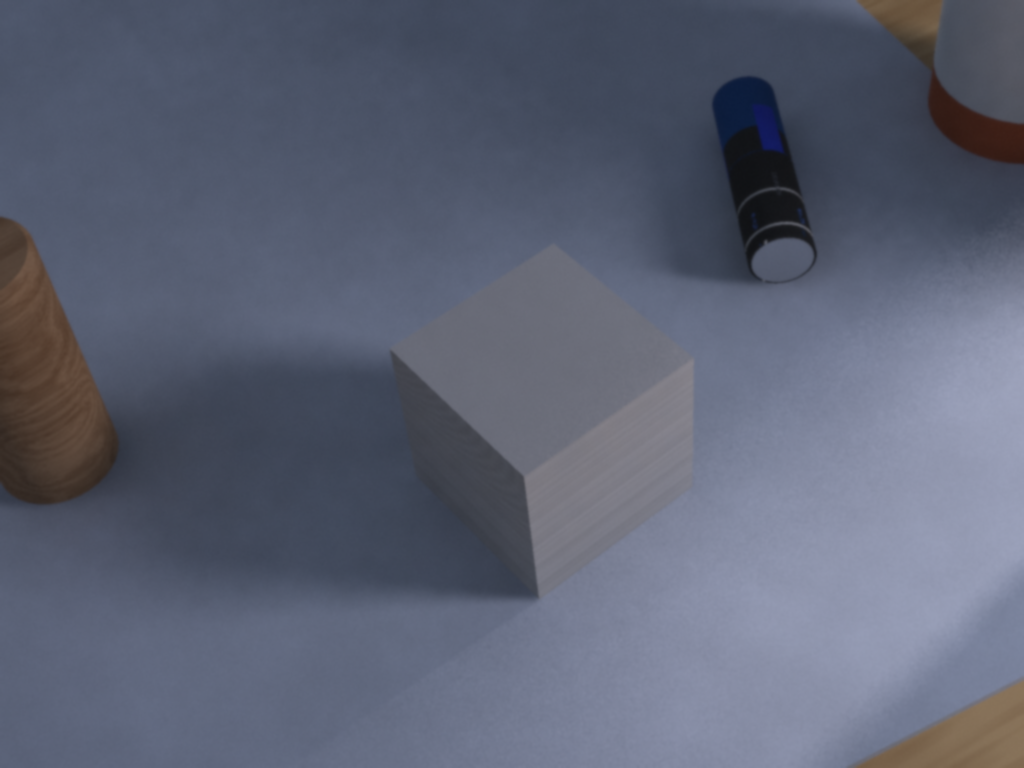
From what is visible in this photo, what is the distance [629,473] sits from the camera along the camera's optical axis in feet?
1.215

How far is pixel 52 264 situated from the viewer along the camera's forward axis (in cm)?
46.2

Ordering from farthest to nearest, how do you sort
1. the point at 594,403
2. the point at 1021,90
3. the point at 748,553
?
the point at 1021,90 → the point at 748,553 → the point at 594,403

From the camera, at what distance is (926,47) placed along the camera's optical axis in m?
0.496

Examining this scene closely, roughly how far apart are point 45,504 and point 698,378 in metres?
0.168

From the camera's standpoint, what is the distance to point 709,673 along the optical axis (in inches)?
14.27

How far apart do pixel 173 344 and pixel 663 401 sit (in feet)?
0.487

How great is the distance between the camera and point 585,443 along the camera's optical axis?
0.349 m

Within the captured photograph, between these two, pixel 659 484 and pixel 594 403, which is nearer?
pixel 594 403

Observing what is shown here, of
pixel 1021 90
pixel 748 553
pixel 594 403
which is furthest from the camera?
pixel 1021 90

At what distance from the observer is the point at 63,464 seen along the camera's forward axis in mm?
396

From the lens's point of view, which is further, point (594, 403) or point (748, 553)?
point (748, 553)

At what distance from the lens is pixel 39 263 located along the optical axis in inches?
14.36

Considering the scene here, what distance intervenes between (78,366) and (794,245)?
18.4 cm

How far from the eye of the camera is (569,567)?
0.378 metres

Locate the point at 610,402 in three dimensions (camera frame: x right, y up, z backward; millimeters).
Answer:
(21, -4, -352)

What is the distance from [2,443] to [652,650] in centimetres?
16.2

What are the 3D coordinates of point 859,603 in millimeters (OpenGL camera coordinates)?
(80, -50, -371)

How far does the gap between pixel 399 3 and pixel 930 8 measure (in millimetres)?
169

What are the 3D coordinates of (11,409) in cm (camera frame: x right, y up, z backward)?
(-11.6, -0.6, -37.7)

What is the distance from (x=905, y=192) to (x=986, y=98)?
0.109 ft

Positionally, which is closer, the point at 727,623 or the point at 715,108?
the point at 727,623

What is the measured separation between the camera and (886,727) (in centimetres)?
35.1
